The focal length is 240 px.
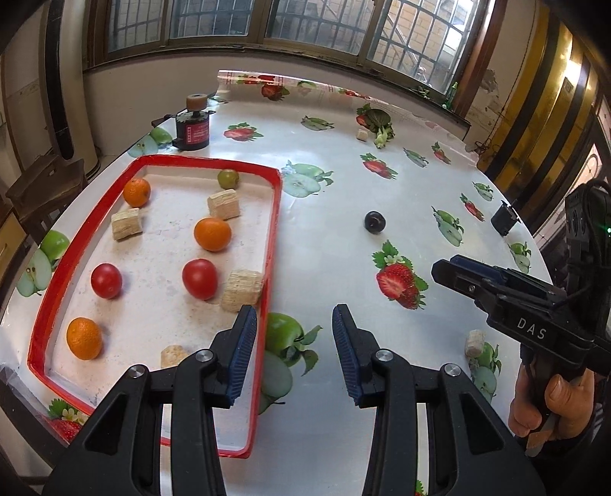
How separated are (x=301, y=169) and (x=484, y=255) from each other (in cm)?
36.1

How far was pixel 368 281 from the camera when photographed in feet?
0.785

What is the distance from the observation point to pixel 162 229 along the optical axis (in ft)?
0.739

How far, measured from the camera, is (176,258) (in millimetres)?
208

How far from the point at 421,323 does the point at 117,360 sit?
0.291 m

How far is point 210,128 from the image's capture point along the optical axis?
39.5 cm

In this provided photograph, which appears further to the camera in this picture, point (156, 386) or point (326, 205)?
point (326, 205)

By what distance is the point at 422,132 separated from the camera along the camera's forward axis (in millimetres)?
574

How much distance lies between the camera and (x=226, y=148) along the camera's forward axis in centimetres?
35.3

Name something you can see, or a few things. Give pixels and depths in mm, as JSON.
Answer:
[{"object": "green fruit", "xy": [228, 178], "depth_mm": 272}, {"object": "leafy vegetable", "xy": [378, 122], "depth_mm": 538}, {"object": "red label", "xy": [192, 132], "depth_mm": 312}, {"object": "small block", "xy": [362, 134], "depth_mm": 475}, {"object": "dark plum", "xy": [374, 222], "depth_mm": 276}, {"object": "red-rimmed tray", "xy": [273, 237], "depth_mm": 217}]

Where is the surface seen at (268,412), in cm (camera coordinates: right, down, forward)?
(-1.9, 12.1, 14.5)

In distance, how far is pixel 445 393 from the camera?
0.054m

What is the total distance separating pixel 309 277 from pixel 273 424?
5.48 inches

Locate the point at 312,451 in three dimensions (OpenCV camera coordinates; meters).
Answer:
(0.014, 0.151, 0.128)

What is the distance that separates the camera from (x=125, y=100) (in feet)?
3.608

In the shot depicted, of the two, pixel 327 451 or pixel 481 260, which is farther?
pixel 481 260

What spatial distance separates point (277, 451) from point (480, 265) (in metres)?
0.220

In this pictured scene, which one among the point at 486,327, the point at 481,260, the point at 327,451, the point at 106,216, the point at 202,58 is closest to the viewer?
the point at 327,451
